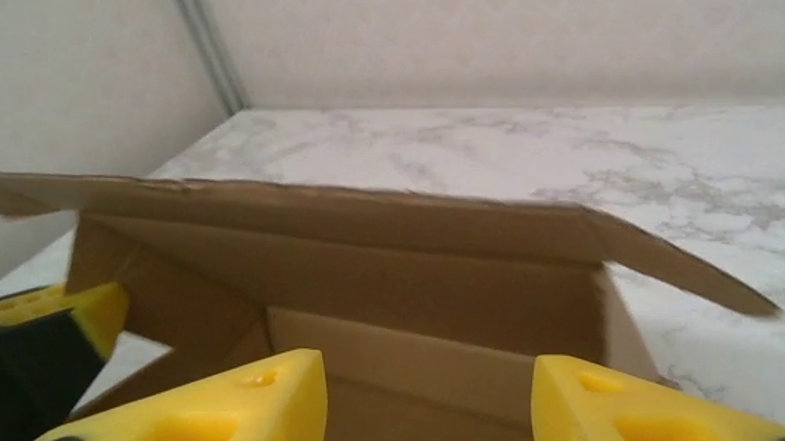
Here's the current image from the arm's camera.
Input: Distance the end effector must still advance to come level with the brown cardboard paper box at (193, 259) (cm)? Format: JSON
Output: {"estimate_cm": 18.7}
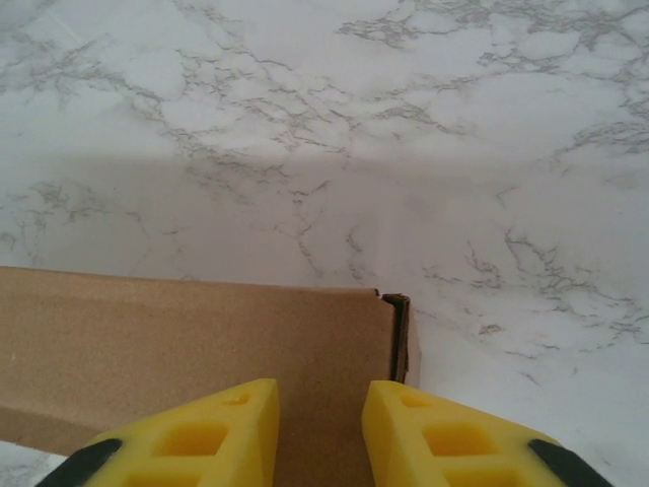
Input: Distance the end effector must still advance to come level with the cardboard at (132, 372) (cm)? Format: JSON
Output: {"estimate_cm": 2.4}
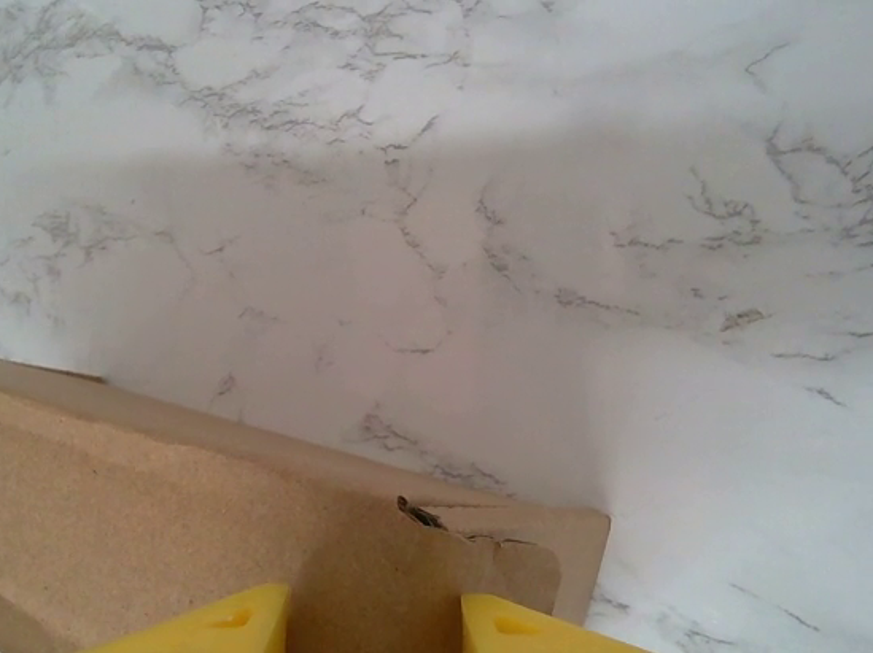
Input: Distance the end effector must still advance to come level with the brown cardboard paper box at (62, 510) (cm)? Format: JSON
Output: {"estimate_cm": 2.8}
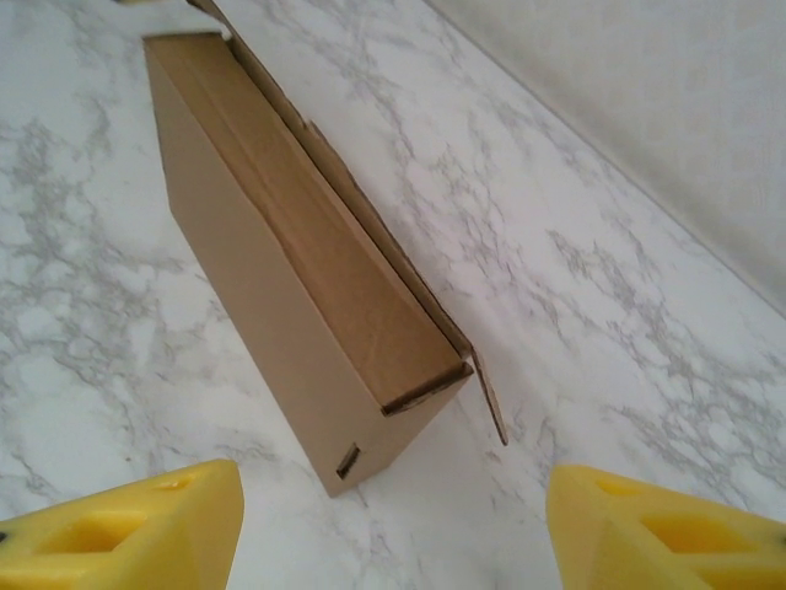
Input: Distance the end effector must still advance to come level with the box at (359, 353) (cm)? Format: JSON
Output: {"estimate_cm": 11.6}
